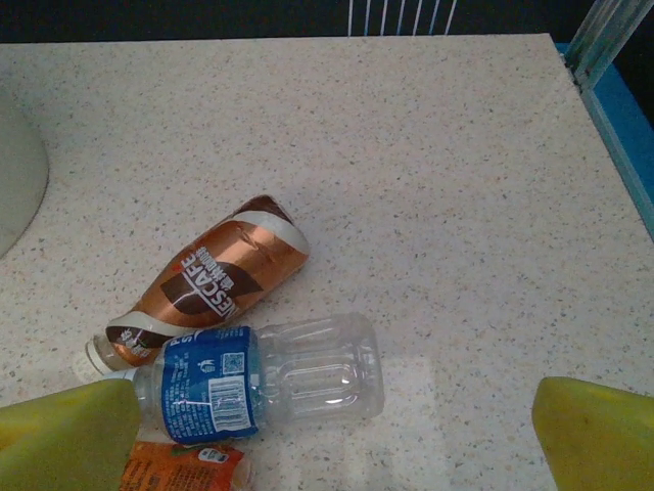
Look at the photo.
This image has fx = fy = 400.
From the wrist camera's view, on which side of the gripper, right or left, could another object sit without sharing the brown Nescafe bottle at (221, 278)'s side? right
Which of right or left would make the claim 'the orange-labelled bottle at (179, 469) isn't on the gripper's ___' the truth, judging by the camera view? right
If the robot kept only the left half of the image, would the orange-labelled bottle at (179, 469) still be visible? yes
